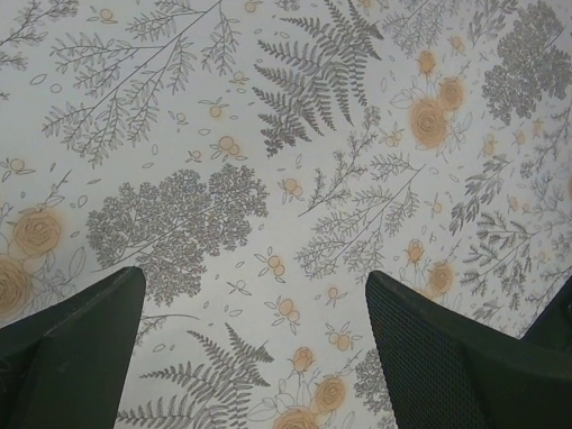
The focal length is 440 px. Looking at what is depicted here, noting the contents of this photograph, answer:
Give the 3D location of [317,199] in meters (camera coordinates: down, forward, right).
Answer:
(-0.012, 0.356, 0.025)

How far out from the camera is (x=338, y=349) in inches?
14.10

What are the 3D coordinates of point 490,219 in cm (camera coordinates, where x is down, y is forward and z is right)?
(0.5, 44.0, 19.8)

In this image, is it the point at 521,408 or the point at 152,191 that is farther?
the point at 152,191

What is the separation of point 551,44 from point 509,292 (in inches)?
10.63

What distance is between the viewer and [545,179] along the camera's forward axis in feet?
1.569

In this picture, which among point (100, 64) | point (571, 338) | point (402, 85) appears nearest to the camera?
point (100, 64)

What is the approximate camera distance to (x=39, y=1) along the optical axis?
0.894 ft

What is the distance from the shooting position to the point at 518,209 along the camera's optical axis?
458mm

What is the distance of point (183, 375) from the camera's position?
0.991 feet

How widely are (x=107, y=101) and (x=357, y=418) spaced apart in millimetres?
312

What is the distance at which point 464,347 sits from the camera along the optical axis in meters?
0.084

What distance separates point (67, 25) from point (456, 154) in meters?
0.341

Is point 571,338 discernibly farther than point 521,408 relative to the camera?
Yes

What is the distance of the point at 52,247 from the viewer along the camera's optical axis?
0.882ft

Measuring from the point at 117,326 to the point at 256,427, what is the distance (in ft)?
0.791

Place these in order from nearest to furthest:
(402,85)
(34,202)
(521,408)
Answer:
1. (521,408)
2. (34,202)
3. (402,85)

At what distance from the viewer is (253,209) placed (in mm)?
331

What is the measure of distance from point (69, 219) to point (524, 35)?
1.549 ft

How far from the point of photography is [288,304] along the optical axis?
340 millimetres

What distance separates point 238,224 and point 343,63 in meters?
0.163

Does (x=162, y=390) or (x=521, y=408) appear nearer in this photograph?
(x=521, y=408)

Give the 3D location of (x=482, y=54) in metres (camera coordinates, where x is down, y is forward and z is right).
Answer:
(-0.156, 0.445, 0.191)
